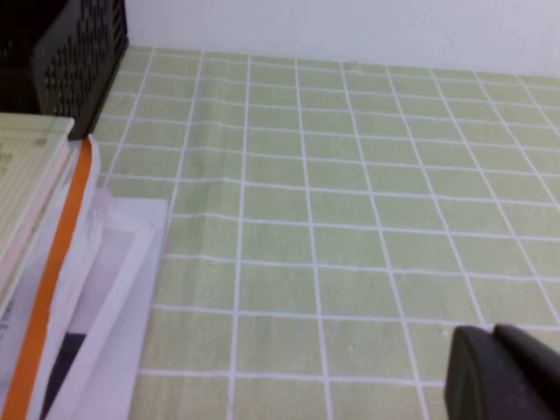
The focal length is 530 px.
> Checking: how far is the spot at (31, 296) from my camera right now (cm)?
23.6 cm
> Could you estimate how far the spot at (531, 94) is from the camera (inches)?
21.6 in
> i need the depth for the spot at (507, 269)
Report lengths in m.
0.355 m
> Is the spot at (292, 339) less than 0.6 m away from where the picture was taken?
Yes
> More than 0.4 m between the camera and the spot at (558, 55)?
Yes
